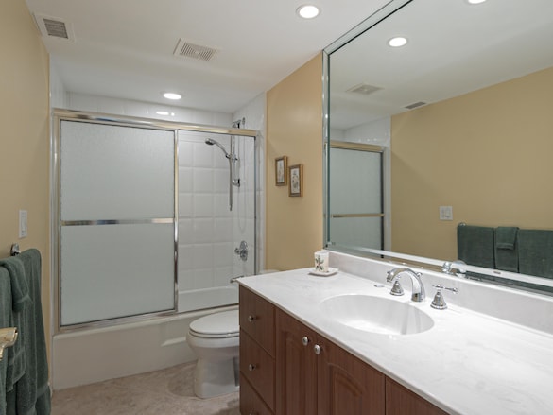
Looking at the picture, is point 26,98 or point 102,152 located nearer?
point 26,98

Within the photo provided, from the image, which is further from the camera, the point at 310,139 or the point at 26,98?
the point at 310,139

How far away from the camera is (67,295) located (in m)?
2.35

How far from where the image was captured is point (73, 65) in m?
2.36

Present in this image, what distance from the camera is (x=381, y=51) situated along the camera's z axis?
1.71 meters

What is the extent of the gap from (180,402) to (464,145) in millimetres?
2163

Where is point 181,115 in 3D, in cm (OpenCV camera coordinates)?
(-100, -96, 342)

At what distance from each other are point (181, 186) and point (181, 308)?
1.20 metres

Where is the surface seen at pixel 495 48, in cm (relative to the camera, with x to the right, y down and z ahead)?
(82, -59, 118)

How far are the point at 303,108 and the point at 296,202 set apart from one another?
677 mm

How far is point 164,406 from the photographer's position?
202 cm

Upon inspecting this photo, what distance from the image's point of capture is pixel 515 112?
1.12 metres

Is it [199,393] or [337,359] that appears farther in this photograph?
[199,393]

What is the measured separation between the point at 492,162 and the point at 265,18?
1327 millimetres

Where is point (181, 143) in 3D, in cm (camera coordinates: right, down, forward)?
(-96, -66, 333)

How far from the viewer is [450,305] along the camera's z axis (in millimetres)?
1278

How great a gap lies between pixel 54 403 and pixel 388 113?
2.65 meters

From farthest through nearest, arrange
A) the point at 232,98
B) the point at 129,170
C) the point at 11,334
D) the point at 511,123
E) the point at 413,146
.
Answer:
the point at 232,98
the point at 129,170
the point at 413,146
the point at 511,123
the point at 11,334

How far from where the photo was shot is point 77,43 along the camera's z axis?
2032mm

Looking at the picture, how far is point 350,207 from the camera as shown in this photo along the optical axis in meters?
1.95

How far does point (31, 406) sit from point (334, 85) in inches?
83.9

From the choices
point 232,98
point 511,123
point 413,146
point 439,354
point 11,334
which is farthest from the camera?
point 232,98

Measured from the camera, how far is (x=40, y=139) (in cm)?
197
